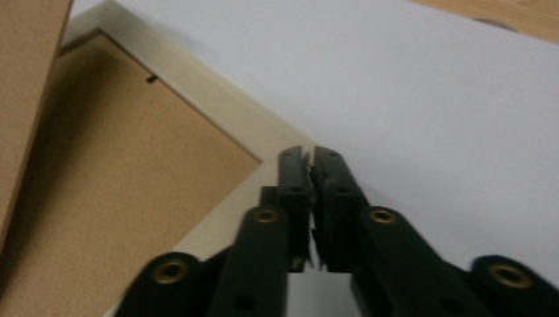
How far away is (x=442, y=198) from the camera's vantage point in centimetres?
13.9

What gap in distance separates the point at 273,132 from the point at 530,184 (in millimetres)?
129

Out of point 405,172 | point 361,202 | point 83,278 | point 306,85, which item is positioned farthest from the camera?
point 306,85

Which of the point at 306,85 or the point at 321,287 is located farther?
the point at 306,85

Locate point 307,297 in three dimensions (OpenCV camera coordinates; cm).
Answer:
(1.2, 5.8, 11.9)

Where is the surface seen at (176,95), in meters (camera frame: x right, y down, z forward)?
(-0.061, -0.037, 0.170)

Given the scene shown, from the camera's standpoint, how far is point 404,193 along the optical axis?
5.54 inches

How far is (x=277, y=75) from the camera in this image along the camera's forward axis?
18.5 cm

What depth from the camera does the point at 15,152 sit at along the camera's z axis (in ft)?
0.40

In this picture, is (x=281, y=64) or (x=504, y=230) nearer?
(x=504, y=230)

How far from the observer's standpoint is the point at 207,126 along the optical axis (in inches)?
6.25

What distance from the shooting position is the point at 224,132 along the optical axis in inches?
5.92

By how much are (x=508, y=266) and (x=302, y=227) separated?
0.146ft

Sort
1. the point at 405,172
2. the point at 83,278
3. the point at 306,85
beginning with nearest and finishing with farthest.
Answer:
1. the point at 83,278
2. the point at 405,172
3. the point at 306,85

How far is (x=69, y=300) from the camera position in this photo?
11.1 centimetres

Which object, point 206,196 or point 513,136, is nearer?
point 206,196

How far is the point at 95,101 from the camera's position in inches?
6.93

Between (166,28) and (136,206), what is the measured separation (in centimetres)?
14.6

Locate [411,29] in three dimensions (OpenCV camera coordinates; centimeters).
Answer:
(9.5, -9.1, 20.3)

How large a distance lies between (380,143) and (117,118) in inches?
5.95

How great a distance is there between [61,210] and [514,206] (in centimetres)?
21.9

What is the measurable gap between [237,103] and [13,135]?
0.10m

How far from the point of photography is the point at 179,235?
121 millimetres
